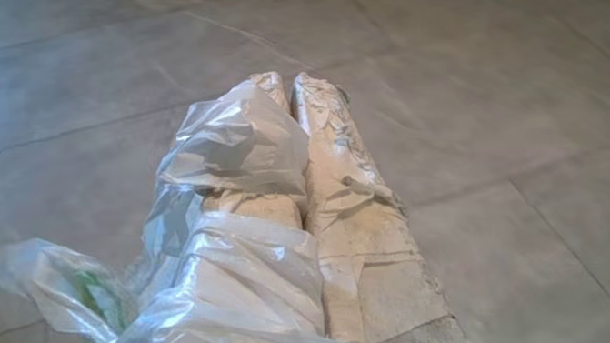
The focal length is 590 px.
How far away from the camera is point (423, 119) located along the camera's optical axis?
1157 mm

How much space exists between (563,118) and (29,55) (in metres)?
1.138

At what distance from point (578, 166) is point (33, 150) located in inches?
39.28

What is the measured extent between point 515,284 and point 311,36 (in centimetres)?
68.9

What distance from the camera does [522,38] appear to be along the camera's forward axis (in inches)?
52.27

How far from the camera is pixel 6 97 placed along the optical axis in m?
1.183

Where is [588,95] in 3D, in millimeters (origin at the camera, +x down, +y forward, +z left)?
(-149, 1206, -548)

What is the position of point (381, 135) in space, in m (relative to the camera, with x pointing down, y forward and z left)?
(-0.069, 1.129, -0.139)

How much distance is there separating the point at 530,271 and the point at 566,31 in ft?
2.157

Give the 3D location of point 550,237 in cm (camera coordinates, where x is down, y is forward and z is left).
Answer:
(10.1, 98.4, -38.1)

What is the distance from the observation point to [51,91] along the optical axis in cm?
119.8

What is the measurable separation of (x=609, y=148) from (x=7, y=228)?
3.502 ft

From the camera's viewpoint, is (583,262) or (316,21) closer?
(583,262)

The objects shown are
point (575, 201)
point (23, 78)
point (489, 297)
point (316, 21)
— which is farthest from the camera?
point (316, 21)

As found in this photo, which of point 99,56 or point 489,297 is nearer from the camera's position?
point 489,297

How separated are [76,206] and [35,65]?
44.6 centimetres

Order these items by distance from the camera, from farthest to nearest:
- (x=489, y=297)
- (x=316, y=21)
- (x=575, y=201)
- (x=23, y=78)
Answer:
(x=316, y=21)
(x=23, y=78)
(x=575, y=201)
(x=489, y=297)

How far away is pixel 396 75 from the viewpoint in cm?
124.0

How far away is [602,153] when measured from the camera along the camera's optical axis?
1106mm

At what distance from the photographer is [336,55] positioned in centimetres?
128.6

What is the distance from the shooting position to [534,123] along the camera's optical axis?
115.4cm

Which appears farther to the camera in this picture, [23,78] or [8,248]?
[23,78]

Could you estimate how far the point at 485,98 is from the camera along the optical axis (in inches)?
47.22
